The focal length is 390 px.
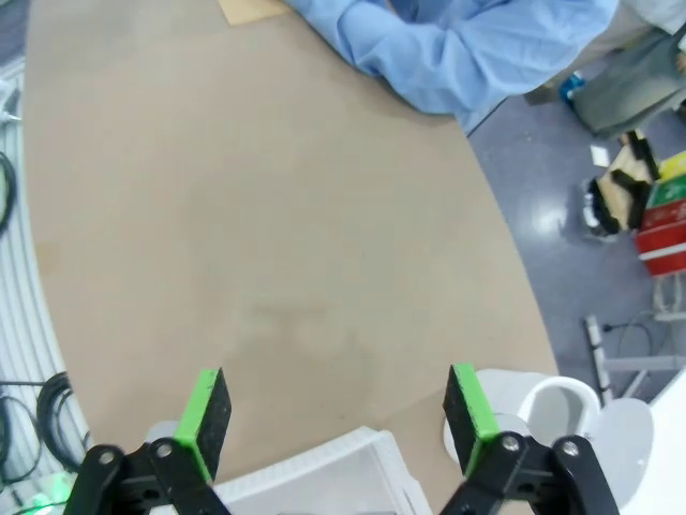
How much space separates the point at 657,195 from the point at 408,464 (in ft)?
7.67

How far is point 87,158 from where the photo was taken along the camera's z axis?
407mm

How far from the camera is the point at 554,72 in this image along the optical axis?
0.43 m

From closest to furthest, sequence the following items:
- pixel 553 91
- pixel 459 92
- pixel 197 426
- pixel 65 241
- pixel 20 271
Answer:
pixel 197 426
pixel 65 241
pixel 459 92
pixel 20 271
pixel 553 91

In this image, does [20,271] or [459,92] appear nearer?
[459,92]

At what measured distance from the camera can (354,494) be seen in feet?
1.35

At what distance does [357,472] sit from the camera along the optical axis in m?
0.42

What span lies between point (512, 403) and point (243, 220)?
34.9 cm

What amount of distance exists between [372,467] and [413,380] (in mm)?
117

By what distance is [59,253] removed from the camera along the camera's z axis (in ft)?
1.26

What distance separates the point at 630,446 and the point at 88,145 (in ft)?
2.28

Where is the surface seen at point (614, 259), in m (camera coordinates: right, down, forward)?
(1.407, -0.041, 1.674)

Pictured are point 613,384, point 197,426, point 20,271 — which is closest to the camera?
point 197,426

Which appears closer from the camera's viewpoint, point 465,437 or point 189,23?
point 465,437

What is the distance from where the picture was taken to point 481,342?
1.548ft

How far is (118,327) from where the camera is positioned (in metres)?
0.39

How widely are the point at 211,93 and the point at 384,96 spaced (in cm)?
23.2

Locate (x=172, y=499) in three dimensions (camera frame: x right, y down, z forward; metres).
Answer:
(-0.041, 0.055, 0.075)

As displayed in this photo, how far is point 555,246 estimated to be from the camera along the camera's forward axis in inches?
62.77

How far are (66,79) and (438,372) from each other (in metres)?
0.65

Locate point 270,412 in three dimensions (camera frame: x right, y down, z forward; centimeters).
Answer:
(-8.0, 16.2, 41.0)

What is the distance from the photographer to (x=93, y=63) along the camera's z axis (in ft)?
1.39

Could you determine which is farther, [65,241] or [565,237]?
[565,237]
